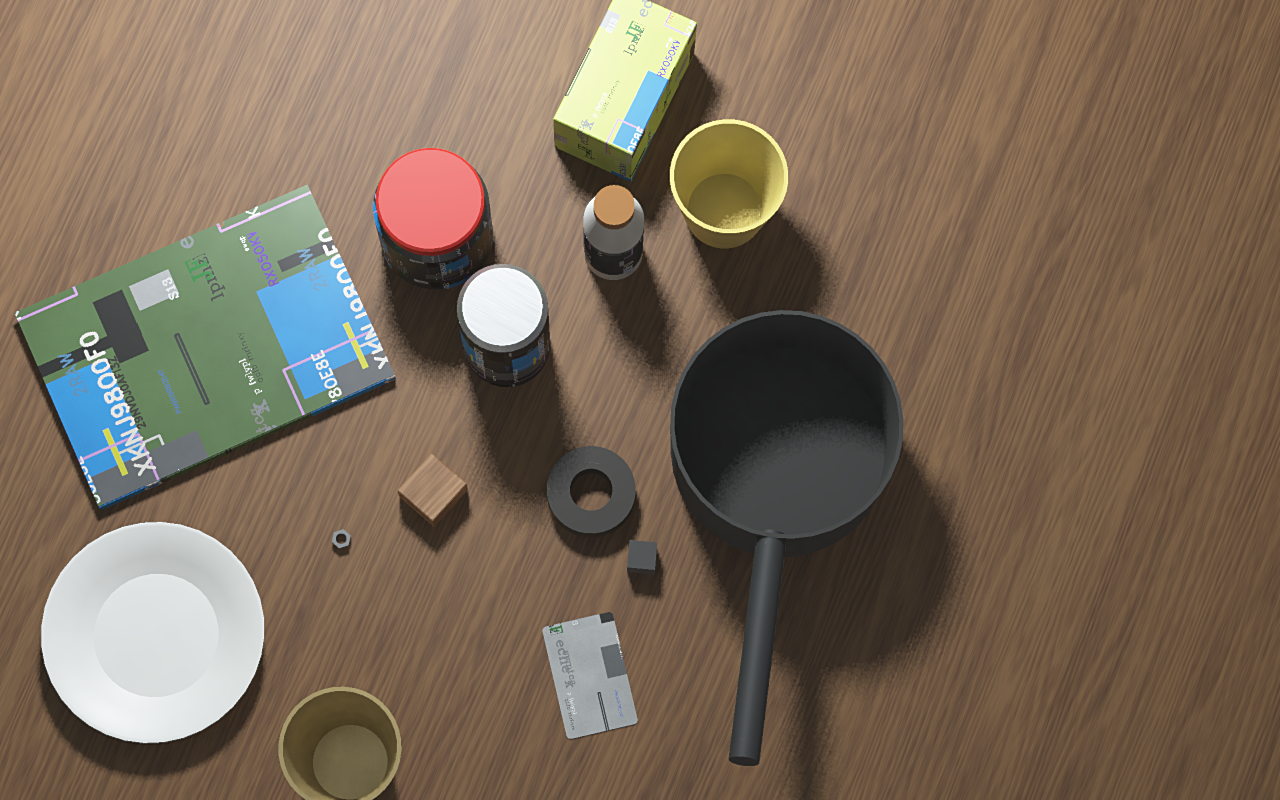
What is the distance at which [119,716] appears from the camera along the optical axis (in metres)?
2.328

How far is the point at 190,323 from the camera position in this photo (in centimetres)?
239.7

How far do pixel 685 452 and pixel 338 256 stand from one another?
0.304 meters

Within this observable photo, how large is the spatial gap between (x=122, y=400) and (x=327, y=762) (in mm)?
315

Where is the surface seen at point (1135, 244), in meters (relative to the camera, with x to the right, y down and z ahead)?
(0.381, -0.120, 2.432)

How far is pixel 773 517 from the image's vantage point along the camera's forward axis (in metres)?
2.378

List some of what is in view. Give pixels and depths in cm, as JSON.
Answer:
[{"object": "block", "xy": [432, 490], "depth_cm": 235.7}, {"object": "cup", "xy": [728, 181], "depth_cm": 243.5}]

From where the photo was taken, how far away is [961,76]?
2460mm

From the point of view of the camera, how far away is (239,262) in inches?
94.80

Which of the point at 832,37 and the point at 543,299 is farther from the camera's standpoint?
the point at 832,37

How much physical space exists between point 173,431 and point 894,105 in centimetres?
60.8

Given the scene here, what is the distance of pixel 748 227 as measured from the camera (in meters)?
2.337

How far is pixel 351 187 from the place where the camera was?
2434 mm

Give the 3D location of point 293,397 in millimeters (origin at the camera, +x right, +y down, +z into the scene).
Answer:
(-261, -2, 2386)

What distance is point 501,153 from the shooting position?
244.1 cm

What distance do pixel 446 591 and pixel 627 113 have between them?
0.383 m
